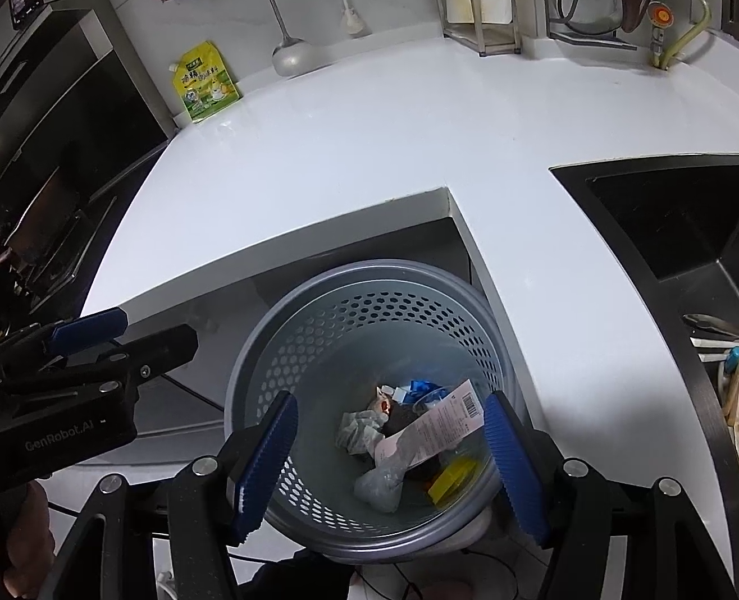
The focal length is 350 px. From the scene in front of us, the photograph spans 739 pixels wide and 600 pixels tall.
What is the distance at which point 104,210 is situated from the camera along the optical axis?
560 mm

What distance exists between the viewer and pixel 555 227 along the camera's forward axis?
224 millimetres

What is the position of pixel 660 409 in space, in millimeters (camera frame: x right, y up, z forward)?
(161, -59, 134)

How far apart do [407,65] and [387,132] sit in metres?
0.27

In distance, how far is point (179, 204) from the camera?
1.342 ft

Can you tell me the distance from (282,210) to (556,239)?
9.51 inches

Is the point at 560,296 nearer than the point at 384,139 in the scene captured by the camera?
Yes

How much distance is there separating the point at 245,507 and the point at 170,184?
551 millimetres

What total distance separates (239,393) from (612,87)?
2.065 ft

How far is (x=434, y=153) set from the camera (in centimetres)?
31.0

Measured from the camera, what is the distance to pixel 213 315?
40.1 centimetres

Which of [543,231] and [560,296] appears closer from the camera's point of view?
[560,296]

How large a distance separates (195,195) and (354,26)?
0.52 metres

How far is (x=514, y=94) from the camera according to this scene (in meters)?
0.36

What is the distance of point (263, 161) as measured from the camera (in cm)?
39.9

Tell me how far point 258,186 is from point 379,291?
0.18m

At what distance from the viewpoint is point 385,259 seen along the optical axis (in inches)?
13.11

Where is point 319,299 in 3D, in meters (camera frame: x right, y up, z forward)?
(-0.052, 0.001, 0.356)

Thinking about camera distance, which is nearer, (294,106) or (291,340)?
(291,340)

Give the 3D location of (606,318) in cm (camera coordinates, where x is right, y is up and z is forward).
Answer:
(14.4, -1.0, 17.5)

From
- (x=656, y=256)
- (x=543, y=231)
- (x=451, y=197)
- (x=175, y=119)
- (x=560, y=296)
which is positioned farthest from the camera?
(x=175, y=119)

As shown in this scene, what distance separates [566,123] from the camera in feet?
0.98

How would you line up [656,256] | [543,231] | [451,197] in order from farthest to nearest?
[656,256]
[451,197]
[543,231]
